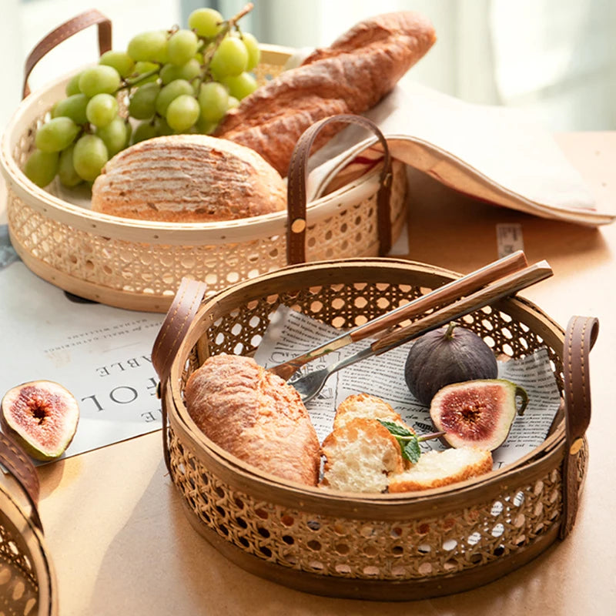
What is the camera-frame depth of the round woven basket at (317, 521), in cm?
95.4
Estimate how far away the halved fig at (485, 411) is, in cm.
103.1
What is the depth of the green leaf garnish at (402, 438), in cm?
99.5
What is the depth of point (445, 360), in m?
1.06
